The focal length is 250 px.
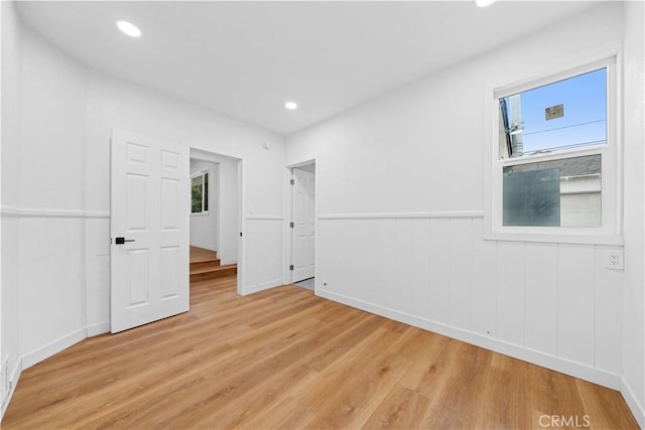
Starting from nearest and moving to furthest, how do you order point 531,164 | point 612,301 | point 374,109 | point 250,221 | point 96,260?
point 612,301, point 531,164, point 96,260, point 374,109, point 250,221

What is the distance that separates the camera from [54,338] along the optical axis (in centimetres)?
204

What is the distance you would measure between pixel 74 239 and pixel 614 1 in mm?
4554

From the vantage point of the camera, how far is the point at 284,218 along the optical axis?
13.7 feet

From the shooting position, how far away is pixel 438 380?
1722 mm

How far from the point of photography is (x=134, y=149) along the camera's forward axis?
2.60m

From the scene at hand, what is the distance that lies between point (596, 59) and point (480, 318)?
2108 mm

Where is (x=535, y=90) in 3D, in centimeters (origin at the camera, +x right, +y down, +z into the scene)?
(177, -104, 205)

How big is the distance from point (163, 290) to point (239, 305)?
2.90ft

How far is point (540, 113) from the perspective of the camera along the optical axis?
204 centimetres

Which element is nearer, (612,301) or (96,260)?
(612,301)

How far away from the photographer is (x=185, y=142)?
3078mm

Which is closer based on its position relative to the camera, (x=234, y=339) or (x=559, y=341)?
(x=559, y=341)

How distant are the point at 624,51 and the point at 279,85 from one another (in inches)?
106

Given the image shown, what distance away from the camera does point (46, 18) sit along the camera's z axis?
184 cm

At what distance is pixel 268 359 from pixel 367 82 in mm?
2833

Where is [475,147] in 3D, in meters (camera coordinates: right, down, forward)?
(1.37, -0.61, 2.21)

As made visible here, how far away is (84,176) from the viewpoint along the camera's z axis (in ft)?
7.67

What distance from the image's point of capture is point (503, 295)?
2059 millimetres

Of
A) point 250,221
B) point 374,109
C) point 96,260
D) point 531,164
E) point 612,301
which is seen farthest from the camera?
point 250,221

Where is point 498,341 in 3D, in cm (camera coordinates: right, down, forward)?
(148, 107, 207)

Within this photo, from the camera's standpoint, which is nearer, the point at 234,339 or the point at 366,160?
the point at 234,339

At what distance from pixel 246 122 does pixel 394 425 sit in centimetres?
378
